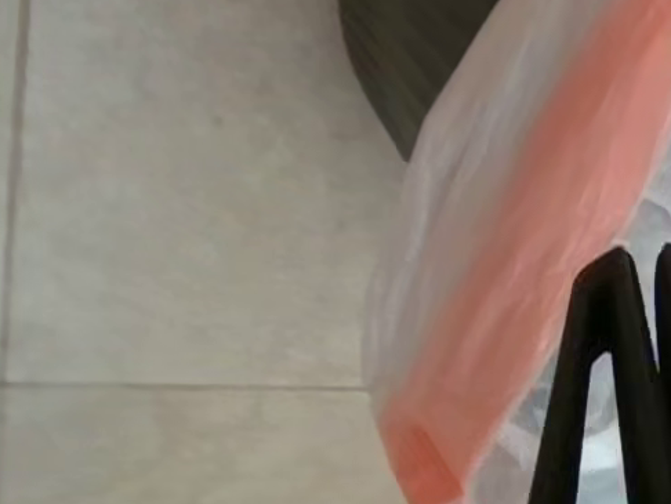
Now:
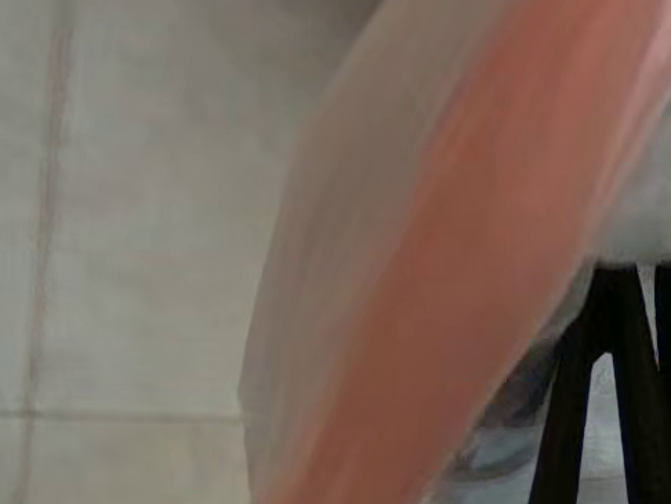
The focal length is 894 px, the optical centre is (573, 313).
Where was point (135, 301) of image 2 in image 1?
[98, 274]
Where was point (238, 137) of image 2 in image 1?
[187, 117]
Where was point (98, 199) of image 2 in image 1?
[60, 178]
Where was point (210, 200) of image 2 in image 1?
[164, 177]
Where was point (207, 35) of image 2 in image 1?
[155, 24]
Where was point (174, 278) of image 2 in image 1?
[134, 251]
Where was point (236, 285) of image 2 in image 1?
[192, 256]
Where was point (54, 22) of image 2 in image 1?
[14, 15]
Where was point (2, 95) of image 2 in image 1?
out of view
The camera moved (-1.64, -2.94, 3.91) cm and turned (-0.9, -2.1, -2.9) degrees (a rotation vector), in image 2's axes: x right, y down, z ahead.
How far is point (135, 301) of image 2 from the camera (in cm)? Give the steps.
Same point in image 1: (98, 274)
Lens distortion: small
Corrected for the turn = (98, 274) rotated by (0.9, 2.1, 2.9) degrees = (142, 238)
Shift in y = 238 − 301 = -63 px
Pixels from centre = 238 − 313 = -75 px
Depth = (focal length × move down − pixels from centre × move ahead) ÷ shift = (894 × (-2.94) − (-75) × 3.91) ÷ (-63) = (-2628.36 − (-293.25)) ÷ (-63) = -2335.11 ÷ (-63) = 37.1 cm
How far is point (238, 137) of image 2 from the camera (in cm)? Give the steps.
Same point in image 1: (187, 117)
Lens distortion: small
Corrected for the turn = (187, 117) rotated by (0.9, 2.1, 2.9) degrees = (235, 87)
Shift in y = 87 − 137 = -50 px
Pixels from centre = 87 − 313 = -226 px
Depth = (focal length × move down − pixels from centre × move ahead) ÷ shift = (894 × (-2.94) − (-226) × 3.91) ÷ (-50) = (-2628.36 − (-883.66)) ÷ (-50) = -1744.7 ÷ (-50) = 34.9 cm
